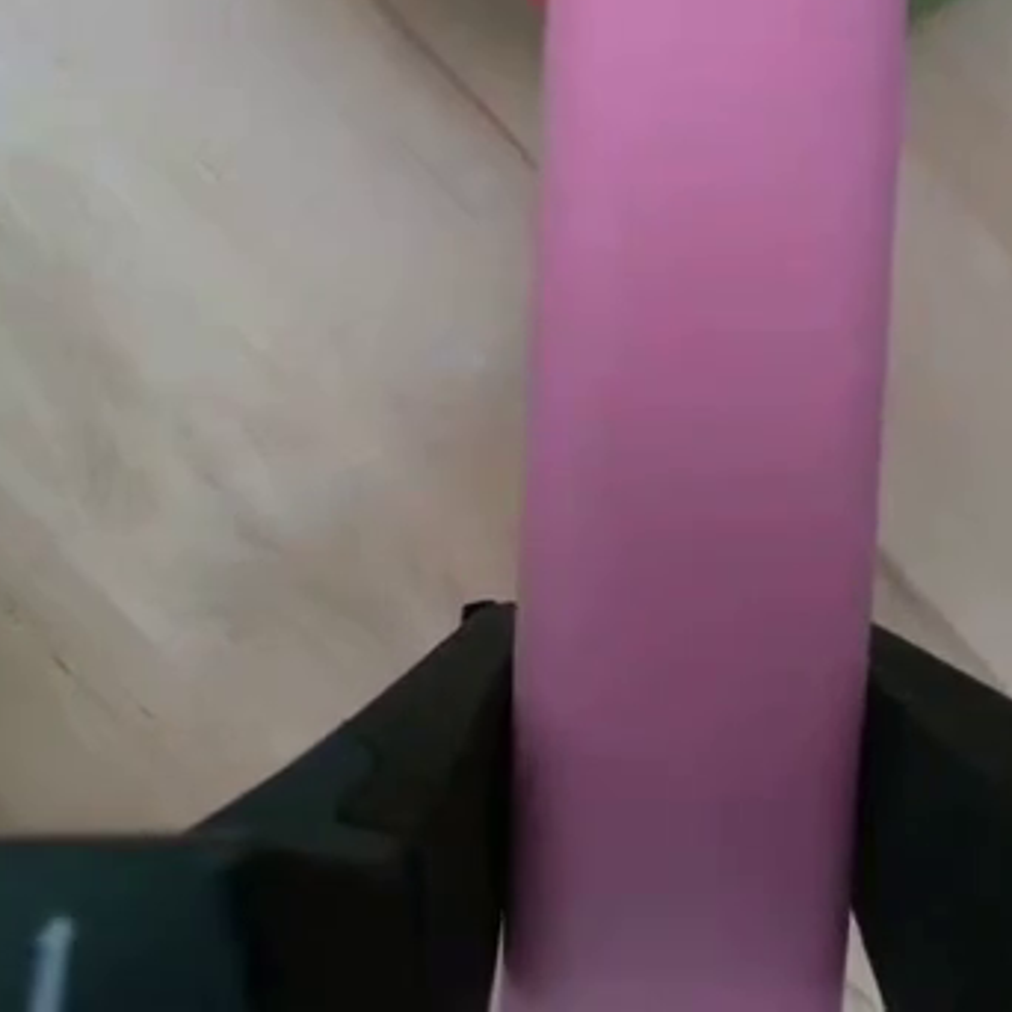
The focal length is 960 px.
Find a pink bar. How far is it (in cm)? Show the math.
Pixel: (723, 45)
Edge pixels: (527, 470), (876, 487)
Apparent span = √((876 − 527)² + (487 − 470)²) = 349 px
Physical span ≈ 2.9 cm
Depth = focal length × physical span / apparent span = 960 × 2.9 / 349 = 8.0 cm
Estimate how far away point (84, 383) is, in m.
0.143
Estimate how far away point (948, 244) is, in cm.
15.0
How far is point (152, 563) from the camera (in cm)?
14.5
